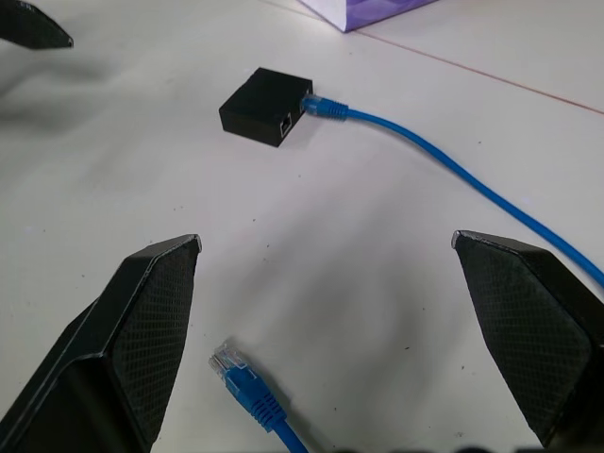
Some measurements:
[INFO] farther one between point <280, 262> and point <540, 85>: Point <540, 85>.
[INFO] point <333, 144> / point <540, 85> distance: 0.16 m.
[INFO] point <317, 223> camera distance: 0.20 m.
